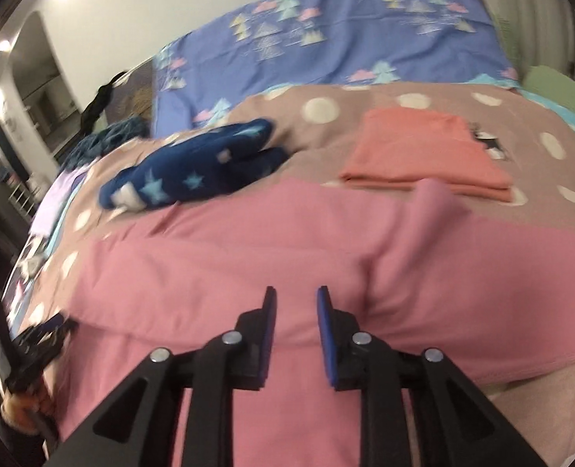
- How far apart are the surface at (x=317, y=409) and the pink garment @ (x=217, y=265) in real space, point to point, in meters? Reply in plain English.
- distance from the surface at (x=317, y=409) to the pink garment @ (x=217, y=265) is roughly 0.149 m
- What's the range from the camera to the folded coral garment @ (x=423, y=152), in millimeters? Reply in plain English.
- The folded coral garment @ (x=423, y=152) has a depth from the camera of 231 mm.
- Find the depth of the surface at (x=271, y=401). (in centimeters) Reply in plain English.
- From the viewpoint of this photo, the surface at (x=271, y=401) is 12.5 cm away.
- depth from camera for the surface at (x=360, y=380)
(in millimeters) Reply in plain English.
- The estimated depth of the surface at (x=360, y=380) from the camera is 64 mm.
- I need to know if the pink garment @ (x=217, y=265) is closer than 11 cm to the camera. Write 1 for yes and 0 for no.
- 0
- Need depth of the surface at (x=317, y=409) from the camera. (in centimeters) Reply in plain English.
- Seen from the camera, the surface at (x=317, y=409) lies at a depth of 11.3 cm.
